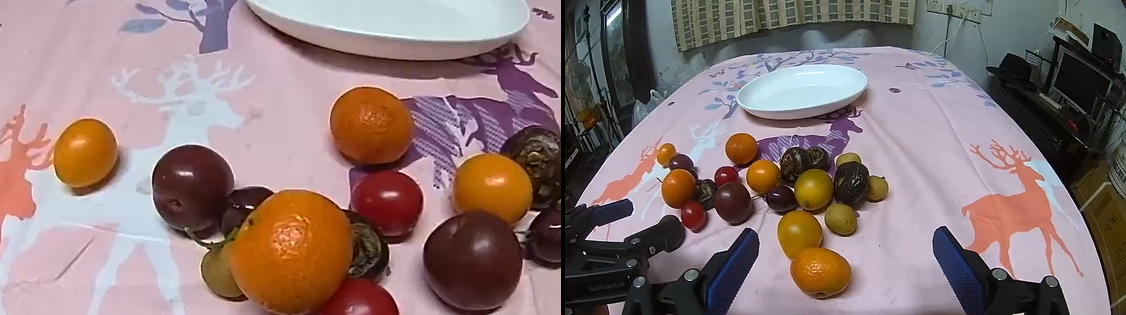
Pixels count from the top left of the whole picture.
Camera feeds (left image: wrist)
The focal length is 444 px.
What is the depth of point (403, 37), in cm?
26.2
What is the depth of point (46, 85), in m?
0.270
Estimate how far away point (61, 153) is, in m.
0.197
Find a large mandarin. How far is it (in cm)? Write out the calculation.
Pixel: (290, 251)
Opposite edges: (256, 301), (332, 201)
Apparent span = √((332 - 256)² + (301 - 201)²) = 126 px
Physical span ≈ 4.3 cm
Depth = focal length · physical span / apparent span = 444 · 4.3 / 126 = 15.2 cm
